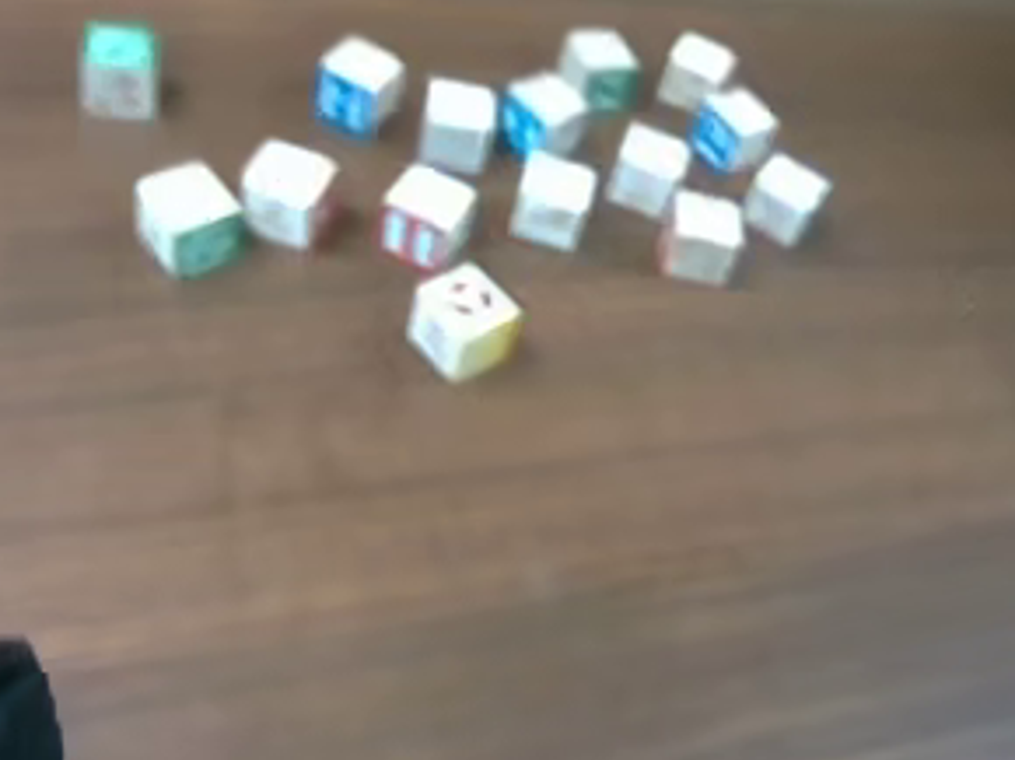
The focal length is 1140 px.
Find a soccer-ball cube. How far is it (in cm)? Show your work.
Pixel: (467, 316)
Endpoints: (424, 282), (501, 359)
Apparent size = √((501 - 424)² + (359 - 282)²) = 109 px
Real size ≈ 4.3 cm
Distance = focal length · real size / apparent size = 1140 · 4.3 / 109 = 45.0 cm
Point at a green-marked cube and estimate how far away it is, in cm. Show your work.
Pixel: (124, 47)
Endpoints: (120, 26), (120, 117)
Apparent size = 117 - 26 = 91 px
Real size ≈ 4.0 cm
Distance = focal length · real size / apparent size = 1140 · 4.0 / 91 = 50.1 cm
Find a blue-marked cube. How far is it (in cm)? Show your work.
Pixel: (358, 78)
Endpoints: (337, 129), (377, 47)
Apparent size = √((377 - 337)² + (129 - 47)²) = 91 px
Real size ≈ 4.4 cm
Distance = focal length · real size / apparent size = 1140 · 4.4 / 91 = 55.1 cm
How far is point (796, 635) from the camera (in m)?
0.423
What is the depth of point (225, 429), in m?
0.420
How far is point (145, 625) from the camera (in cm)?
36.3
